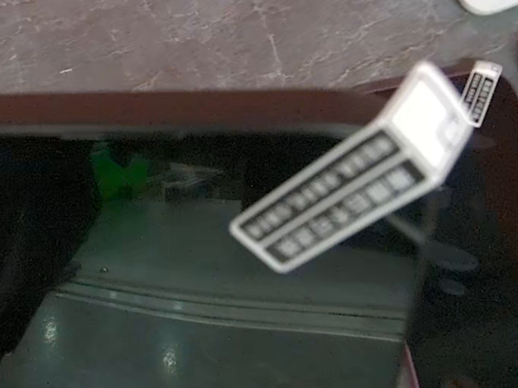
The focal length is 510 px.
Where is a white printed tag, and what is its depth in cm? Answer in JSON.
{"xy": [388, 163], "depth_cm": 5.5}
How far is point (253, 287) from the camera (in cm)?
6.9
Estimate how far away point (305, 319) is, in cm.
7.1
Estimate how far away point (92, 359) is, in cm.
8.5
